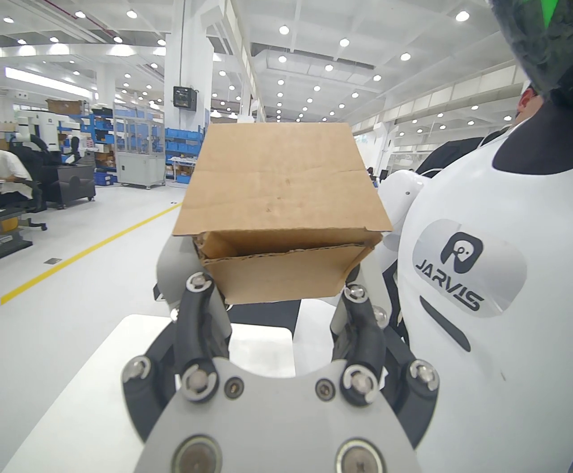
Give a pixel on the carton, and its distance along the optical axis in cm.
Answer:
(278, 189), 9.7 cm

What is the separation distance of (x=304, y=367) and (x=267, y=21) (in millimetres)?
6911

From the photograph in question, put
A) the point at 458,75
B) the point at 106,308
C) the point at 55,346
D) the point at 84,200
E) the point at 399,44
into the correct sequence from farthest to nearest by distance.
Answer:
the point at 458,75 > the point at 399,44 > the point at 84,200 > the point at 106,308 > the point at 55,346

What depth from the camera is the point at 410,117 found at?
7.113 m

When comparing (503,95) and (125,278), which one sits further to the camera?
(503,95)

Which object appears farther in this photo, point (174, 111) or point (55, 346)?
point (174, 111)

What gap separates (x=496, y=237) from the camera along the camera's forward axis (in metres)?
0.148

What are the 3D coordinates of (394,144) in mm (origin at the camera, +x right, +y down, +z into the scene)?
(4288, -3539, 7807)

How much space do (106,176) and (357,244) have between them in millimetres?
6985

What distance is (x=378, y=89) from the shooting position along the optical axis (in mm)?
6627

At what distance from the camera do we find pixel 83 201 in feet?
12.557

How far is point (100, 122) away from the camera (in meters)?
6.042

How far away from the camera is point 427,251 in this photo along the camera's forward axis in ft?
0.684

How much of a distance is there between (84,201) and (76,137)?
1.164 m

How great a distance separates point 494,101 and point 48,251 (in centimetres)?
945.0

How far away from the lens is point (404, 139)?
301.53 inches

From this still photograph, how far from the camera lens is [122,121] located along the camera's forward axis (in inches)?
203.09

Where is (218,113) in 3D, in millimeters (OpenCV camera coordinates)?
(-2374, -4893, 8195)
